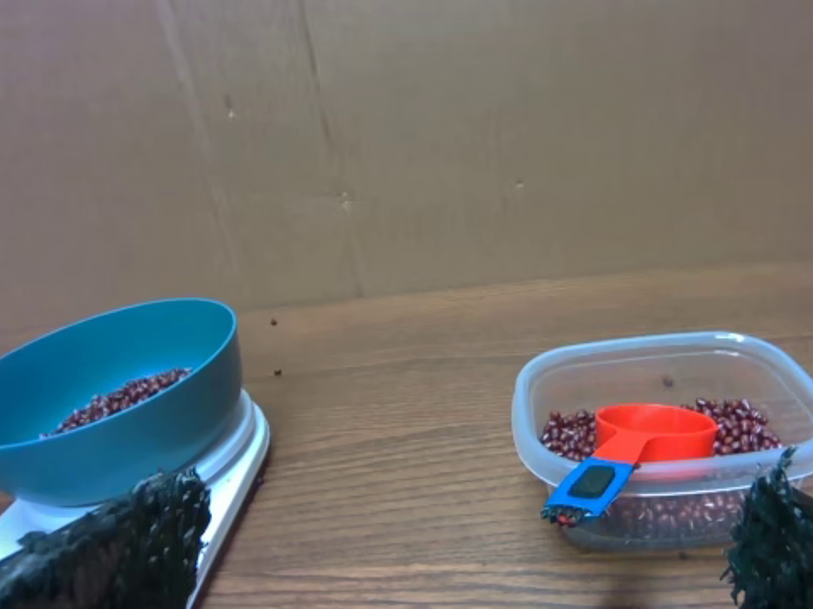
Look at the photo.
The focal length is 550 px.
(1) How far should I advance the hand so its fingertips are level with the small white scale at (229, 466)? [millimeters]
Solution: 206 mm
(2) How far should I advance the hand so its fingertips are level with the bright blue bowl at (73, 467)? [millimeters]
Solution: 149 mm
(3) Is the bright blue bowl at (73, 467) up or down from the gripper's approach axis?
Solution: down
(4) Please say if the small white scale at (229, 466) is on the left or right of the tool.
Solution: left
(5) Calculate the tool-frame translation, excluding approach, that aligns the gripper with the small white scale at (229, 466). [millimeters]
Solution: 163 mm to the left, then 174 mm down
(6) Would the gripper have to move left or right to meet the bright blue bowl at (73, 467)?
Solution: left
